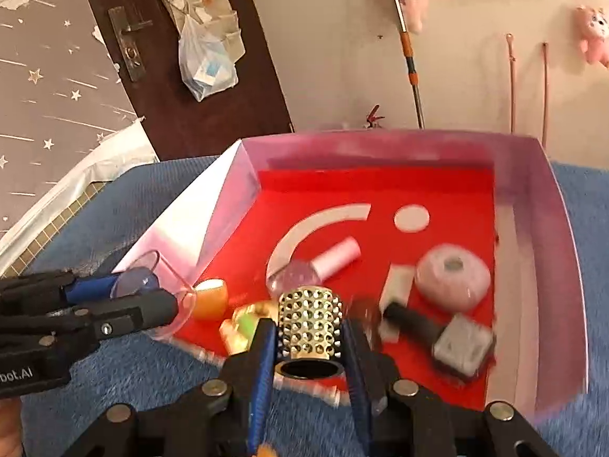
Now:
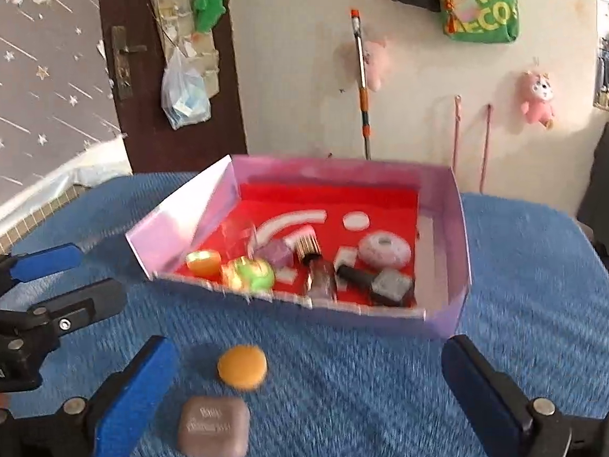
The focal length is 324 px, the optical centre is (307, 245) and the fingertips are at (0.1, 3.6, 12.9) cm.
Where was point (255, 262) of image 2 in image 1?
[265, 310]
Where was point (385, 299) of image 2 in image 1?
[451, 370]
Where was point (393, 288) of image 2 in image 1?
[464, 353]
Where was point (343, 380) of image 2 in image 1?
out of view
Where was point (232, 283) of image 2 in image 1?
[233, 346]
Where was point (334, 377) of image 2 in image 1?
out of view
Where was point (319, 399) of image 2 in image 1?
out of view
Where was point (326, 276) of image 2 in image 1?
[368, 328]
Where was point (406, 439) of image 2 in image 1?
out of view
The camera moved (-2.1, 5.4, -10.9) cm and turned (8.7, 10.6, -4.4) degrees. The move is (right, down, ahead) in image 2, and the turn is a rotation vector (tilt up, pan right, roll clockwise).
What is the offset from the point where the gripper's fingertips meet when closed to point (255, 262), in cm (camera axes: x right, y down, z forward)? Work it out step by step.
Match in image 1: (265, 310)
Lens distortion: small
Without the rotation = (265, 310) rotated by (-8.7, -10.6, 4.4) degrees = (191, 361)
Disparity in y = 361 − 262 = 99 px
Pixels from centre = 361 − 245 = 116 px
Depth = (focal length × move down − pixels from centre × move ahead) ÷ disparity = (324 × 5.4 − 116 × (-10.9)) ÷ 99 = (1749.6 − (-1264.4)) ÷ 99 = 3014 ÷ 99 = 30.4 cm
Right of the camera ≈ -5.0 cm
Down from the camera ≈ 1.7 cm
From the fingertips = (right, down, depth) − fingertips = (-5.0, 1.7, 30.4) − (0.1, 3.6, 12.9) = (-5.1, -1.9, 17.5) cm
Is that point where the fingertips would close? no
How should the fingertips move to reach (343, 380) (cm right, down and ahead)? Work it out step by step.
Match in image 1: out of view, so can't triangulate
Estimated depth ≈ 22.5 cm
Right of the camera ≈ 2.7 cm
Down from the camera ≈ 10.1 cm
From the fingertips = (right, down, depth) − fingertips = (2.7, 10.1, 22.5) − (0.1, 3.6, 12.9) = (2.6, 6.5, 9.6) cm
Is that point where the fingertips would close? no
